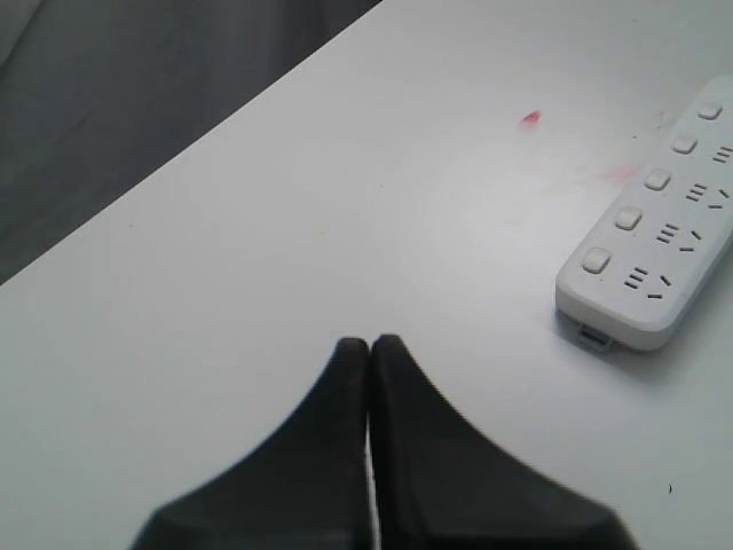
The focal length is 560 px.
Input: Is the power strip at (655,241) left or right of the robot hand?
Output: right
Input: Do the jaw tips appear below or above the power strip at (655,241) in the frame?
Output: below
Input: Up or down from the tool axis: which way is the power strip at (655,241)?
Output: down
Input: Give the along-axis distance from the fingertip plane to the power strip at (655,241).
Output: 24.1 cm
